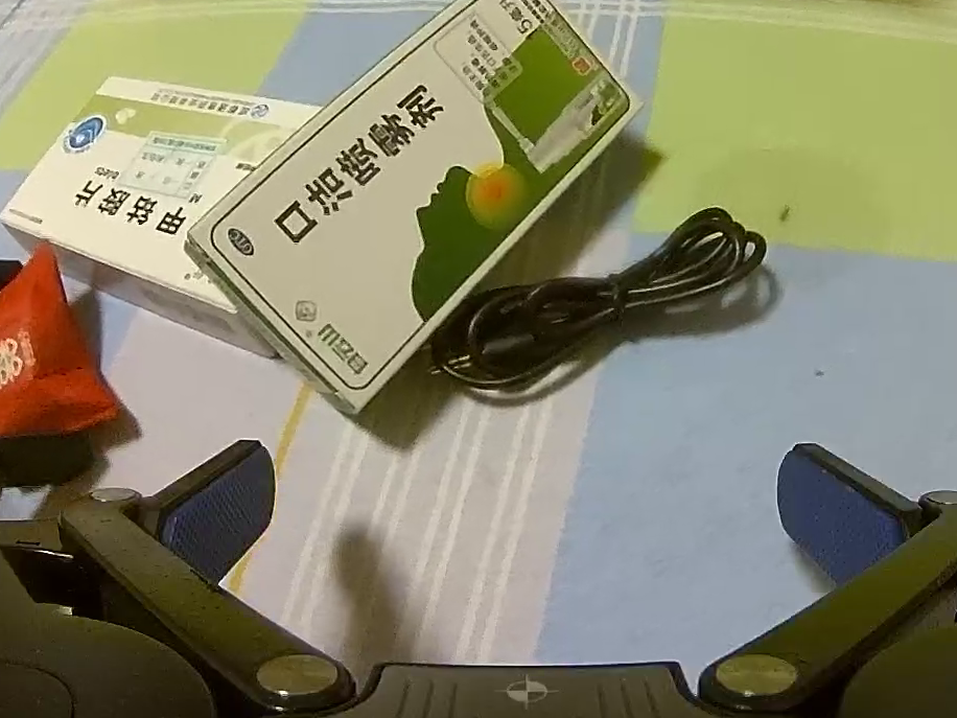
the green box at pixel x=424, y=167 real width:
0.055 m.
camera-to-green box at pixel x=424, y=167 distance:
0.183 m.
